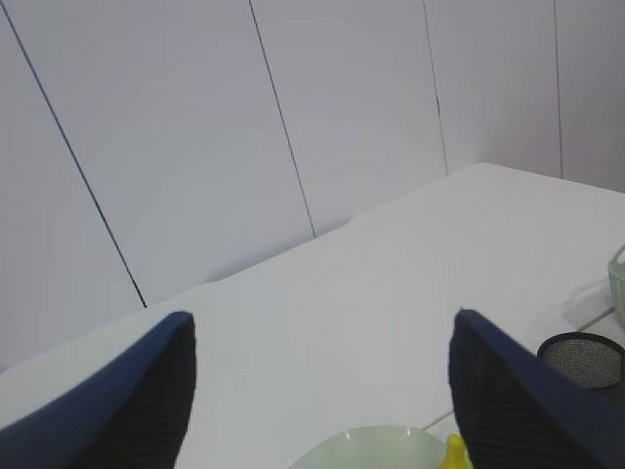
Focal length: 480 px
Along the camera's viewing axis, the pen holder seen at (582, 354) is 51.4 cm out.
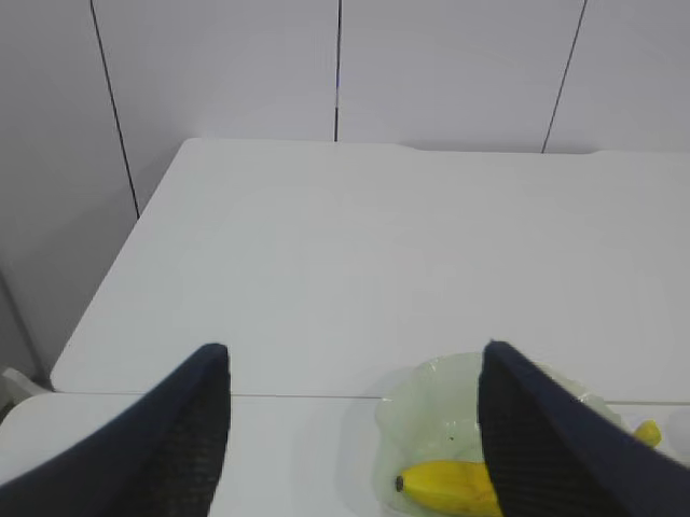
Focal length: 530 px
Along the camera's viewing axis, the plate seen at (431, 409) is 47.9 cm out.
